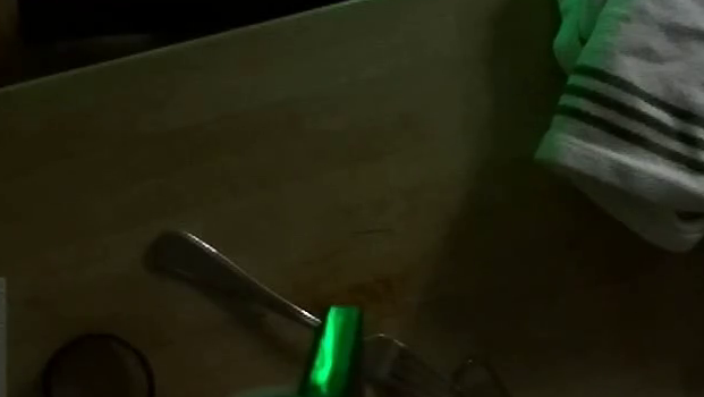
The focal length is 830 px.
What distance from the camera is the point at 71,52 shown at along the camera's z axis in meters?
1.283

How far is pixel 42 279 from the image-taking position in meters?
0.496

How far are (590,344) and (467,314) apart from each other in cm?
8.5

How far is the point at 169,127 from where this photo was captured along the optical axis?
1.634 feet

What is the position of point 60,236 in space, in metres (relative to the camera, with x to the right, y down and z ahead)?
(-0.166, 0.023, 0.495)

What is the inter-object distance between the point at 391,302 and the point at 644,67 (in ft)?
0.675

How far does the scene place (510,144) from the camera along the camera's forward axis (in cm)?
51.8

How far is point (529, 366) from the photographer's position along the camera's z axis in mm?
522

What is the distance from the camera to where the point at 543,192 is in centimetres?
52.1

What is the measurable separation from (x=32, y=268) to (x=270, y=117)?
0.161m

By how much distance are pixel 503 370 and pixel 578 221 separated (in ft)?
0.351

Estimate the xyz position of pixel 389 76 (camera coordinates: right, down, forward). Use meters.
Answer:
(0.023, -0.074, 0.510)

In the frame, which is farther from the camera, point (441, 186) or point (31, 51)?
point (31, 51)

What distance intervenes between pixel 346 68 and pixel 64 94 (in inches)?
6.33

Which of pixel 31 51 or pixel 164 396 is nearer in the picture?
pixel 164 396

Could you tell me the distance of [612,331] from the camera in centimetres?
52.6

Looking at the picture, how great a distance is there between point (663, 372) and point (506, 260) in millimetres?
133

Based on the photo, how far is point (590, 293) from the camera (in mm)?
525

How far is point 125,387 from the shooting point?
50.1cm

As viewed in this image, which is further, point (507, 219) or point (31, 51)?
point (31, 51)

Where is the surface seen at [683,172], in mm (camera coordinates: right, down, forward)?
(194, -15, 474)
